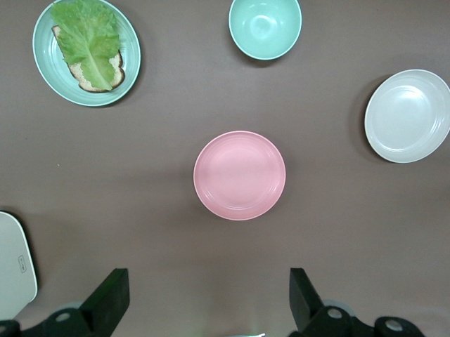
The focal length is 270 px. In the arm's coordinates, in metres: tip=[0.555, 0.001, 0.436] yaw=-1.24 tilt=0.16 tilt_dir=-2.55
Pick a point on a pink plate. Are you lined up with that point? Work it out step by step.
Pink plate: pixel (240, 171)
Spot straight below the gripper: (213, 151)
Error right in the picture ≈ 0.056 m
Error up in the picture ≈ -0.046 m
Picture right, in the arm's axes = (cos(yaw), sin(yaw)) = (cos(-1.24), sin(-1.24)) = (0.325, -0.946)
Picture up, in the arm's axes = (-sin(yaw), cos(yaw)) = (0.946, 0.325)
Move = error right × picture right + error up × picture up = 0.056 × (0.325, -0.946) + (-0.046) × (0.946, 0.325) = (-0.025, -0.068) m
Goal = tip + move = (0.555, 0.001) + (-0.025, -0.068) = (0.530, -0.067) m
Distance to move = √((-0.025)² + (-0.068)²) = 0.072 m
Lined up (within 0.02 m)? 0.072 ≥ 0.02, so no
